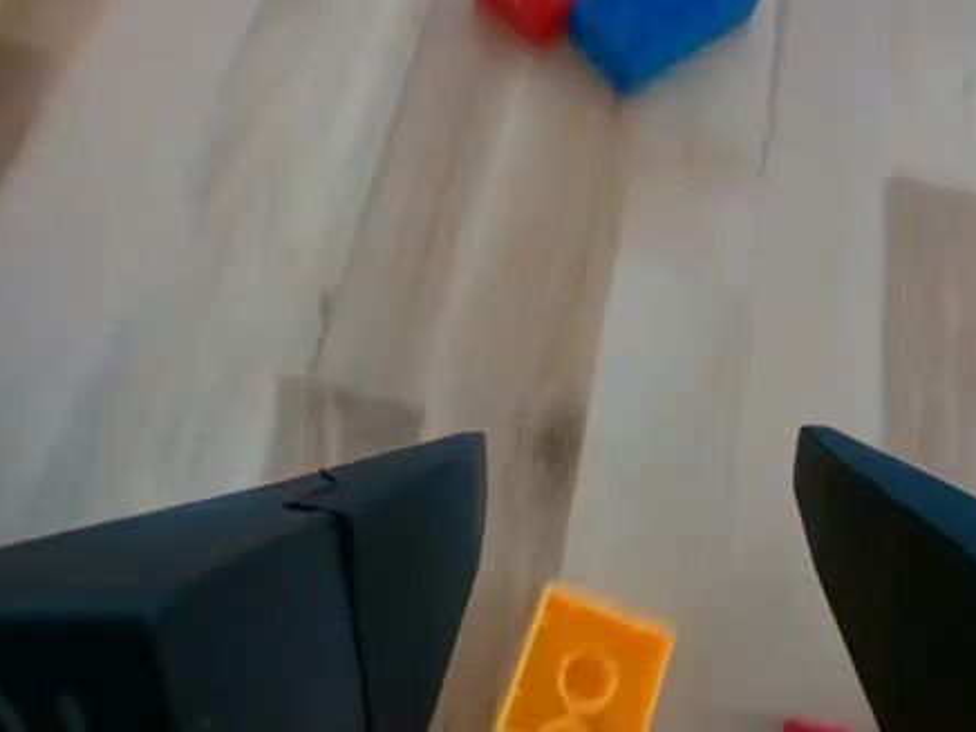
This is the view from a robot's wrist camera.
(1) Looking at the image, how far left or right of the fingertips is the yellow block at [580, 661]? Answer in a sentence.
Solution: My estimate is 9 millimeters to the left.
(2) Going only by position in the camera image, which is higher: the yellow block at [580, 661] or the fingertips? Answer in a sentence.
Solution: In the camera image, the fingertips appear higher than the yellow block at [580, 661].
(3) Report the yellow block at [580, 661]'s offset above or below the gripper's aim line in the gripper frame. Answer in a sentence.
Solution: Jog 67 millimeters down.
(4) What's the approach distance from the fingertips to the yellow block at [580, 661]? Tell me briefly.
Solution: The yellow block at [580, 661]: 29 millimeters.
